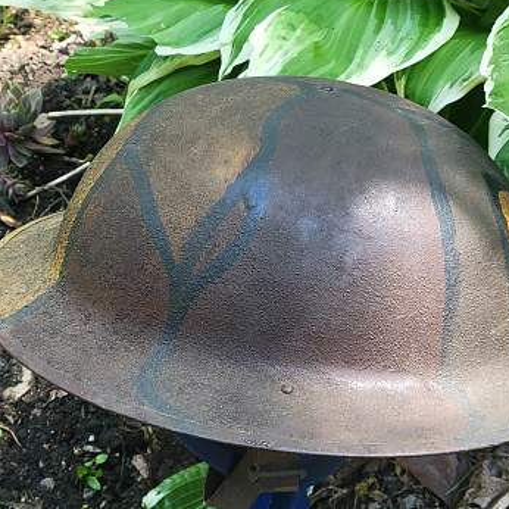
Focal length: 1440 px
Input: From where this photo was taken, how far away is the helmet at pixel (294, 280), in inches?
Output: 24.6 in
